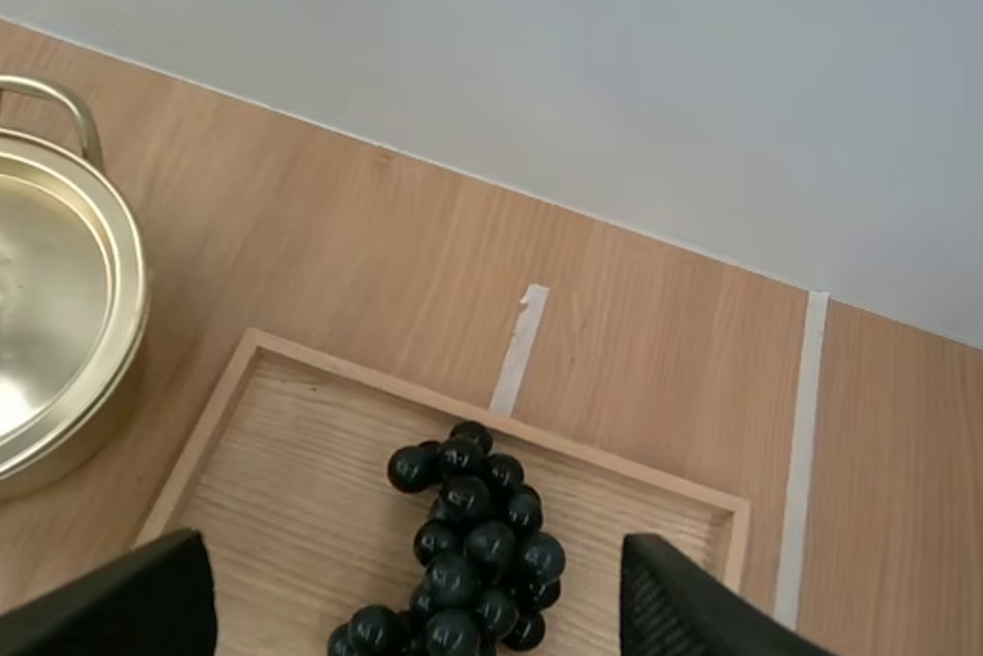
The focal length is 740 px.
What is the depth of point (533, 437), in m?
0.356
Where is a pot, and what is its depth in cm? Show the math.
Position in the image: (16, 262)
Opposite edges: (17, 76), (17, 493)
Apparent size = 493 − 76 = 417 px
Real size ≈ 18.1 cm
Depth = focal length × real size ÷ apparent size = 740 × 18.1 ÷ 417 = 32.1 cm
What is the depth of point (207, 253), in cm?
39.7
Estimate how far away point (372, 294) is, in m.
0.401
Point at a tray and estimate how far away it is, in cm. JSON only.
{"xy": [277, 476], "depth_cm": 34.5}
